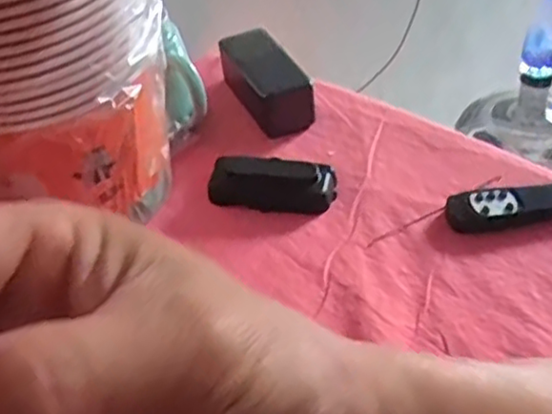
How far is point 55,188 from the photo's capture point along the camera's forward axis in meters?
0.525

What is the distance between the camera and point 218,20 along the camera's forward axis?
3.524 feet

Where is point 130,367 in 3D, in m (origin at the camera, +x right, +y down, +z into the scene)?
(-0.028, 0.031, 0.134)

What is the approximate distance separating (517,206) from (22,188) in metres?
0.384

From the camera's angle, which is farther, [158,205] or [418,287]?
[158,205]

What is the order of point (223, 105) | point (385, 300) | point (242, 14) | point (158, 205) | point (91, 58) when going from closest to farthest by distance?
1. point (91, 58)
2. point (385, 300)
3. point (158, 205)
4. point (223, 105)
5. point (242, 14)

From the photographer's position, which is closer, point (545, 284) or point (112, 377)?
point (112, 377)

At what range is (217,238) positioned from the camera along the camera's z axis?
0.571m

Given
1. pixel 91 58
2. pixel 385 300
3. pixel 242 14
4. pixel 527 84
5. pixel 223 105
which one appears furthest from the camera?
pixel 527 84

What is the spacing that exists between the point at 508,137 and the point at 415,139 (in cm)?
84.6

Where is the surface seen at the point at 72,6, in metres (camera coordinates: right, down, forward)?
(-0.128, -0.127, 0.443)

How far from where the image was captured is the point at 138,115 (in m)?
0.539

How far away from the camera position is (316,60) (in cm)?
101.5

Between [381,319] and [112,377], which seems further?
[381,319]

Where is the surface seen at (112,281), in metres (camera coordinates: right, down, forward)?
(-0.038, 0.017, 0.163)

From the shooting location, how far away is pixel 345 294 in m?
0.510

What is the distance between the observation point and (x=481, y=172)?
61.3 cm

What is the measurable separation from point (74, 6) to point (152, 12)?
0.076 m

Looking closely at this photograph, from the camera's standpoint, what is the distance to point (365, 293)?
50.9cm

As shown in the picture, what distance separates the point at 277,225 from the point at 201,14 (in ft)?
2.007

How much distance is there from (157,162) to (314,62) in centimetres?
49.7

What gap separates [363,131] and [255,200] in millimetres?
147

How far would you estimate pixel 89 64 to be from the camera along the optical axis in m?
0.461
